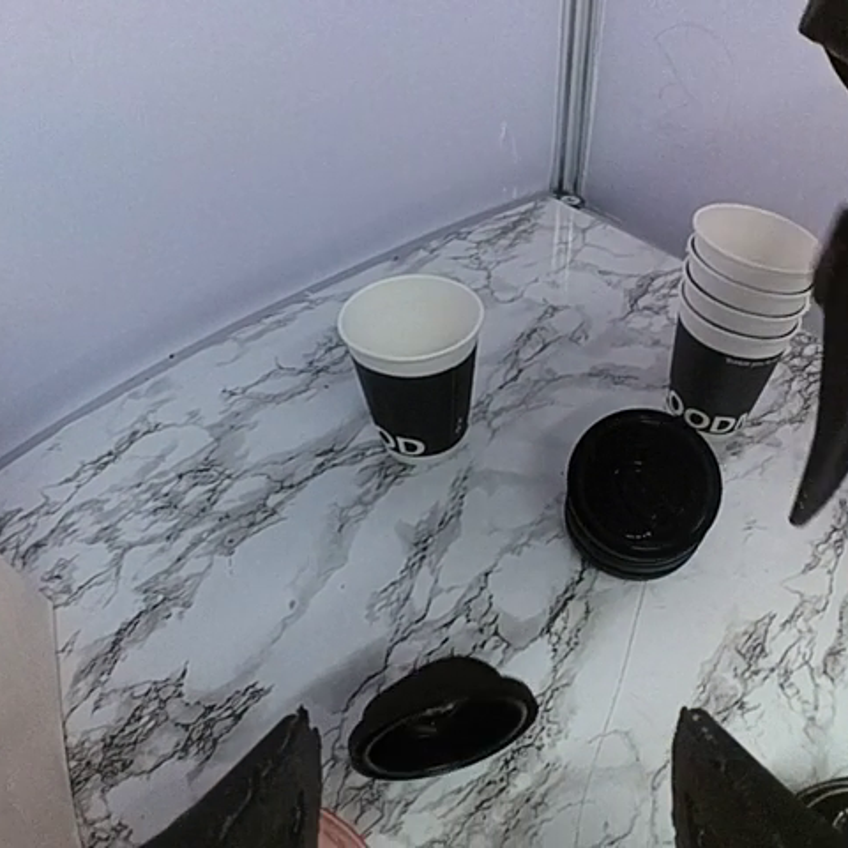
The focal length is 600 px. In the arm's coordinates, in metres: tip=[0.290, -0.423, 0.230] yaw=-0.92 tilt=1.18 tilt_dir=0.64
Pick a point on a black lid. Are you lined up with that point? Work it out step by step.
Black lid: at (645, 481)
Going straight down, the gripper lands at: (485, 840)
Offset right in the image ~ 0.092 m
Offset up in the image ~ 0.189 m
Image right, in the arm's axes = (cos(yaw), sin(yaw)) = (cos(-0.92), sin(-0.92)) = (0.606, -0.796)
Image up, in the arm's axes = (-sin(yaw), cos(yaw)) = (0.796, 0.606)
Move = offset right * image right + offset up * image up = 0.092 * (0.606, -0.796) + 0.189 * (0.796, 0.606) = (0.206, 0.041) m
Goal = tip + move = (0.290, -0.423) + (0.206, 0.041) = (0.496, -0.382) m
Length of the move = sqrt(0.206**2 + 0.041**2) = 0.210 m
Lined up (within 0.02 m)? 0.210 >= 0.02, so no
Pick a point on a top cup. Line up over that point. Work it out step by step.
Top cup: at (751, 246)
Going straight down, the gripper lands at: (485, 840)
Offset right in the image ~ 0.162 m
Offset up in the image ~ 0.290 m
Image right, in the arm's axes = (cos(yaw), sin(yaw)) = (cos(-0.92), sin(-0.92)) = (0.606, -0.796)
Image up, in the arm's axes = (-sin(yaw), cos(yaw)) = (0.796, 0.606)
Move = offset right * image right + offset up * image up = 0.162 * (0.606, -0.796) + 0.290 * (0.796, 0.606) = (0.329, 0.047) m
Goal = tip + move = (0.290, -0.423) + (0.329, 0.047) = (0.619, -0.376) m
Length of the move = sqrt(0.329**2 + 0.047**2) = 0.332 m
Lined up to begin with (within 0.02 m)? 0.332 >= 0.02, so no
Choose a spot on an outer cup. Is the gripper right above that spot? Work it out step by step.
Outer cup: at (410, 327)
Going straight down, the gripper lands at: (485, 840)
Offset right in the image ~ -0.049 m
Offset up in the image ~ 0.279 m
Image right, in the arm's axes = (cos(yaw), sin(yaw)) = (cos(-0.92), sin(-0.92)) = (0.606, -0.796)
Image up, in the arm's axes = (-sin(yaw), cos(yaw)) = (0.796, 0.606)
Move = offset right * image right + offset up * image up = -0.049 * (0.606, -0.796) + 0.279 * (0.796, 0.606) = (0.192, 0.208) m
Goal = tip + move = (0.290, -0.423) + (0.192, 0.208) = (0.482, -0.215) m
Length of the move = sqrt(0.192**2 + 0.208**2) = 0.283 m
Lined up (within 0.02 m)? 0.283 >= 0.02, so no
